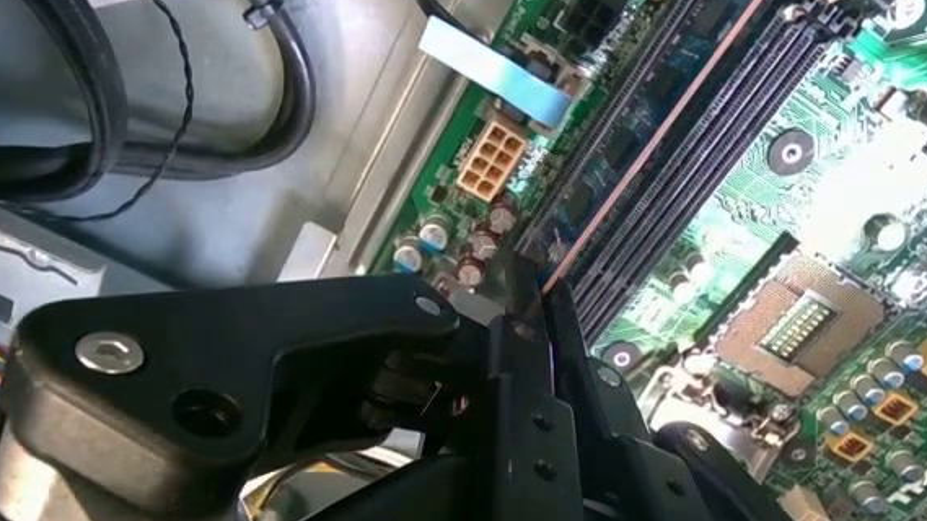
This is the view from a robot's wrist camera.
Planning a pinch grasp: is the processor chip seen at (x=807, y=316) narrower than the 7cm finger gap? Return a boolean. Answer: true
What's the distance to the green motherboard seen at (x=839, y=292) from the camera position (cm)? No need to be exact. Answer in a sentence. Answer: That's 19cm.
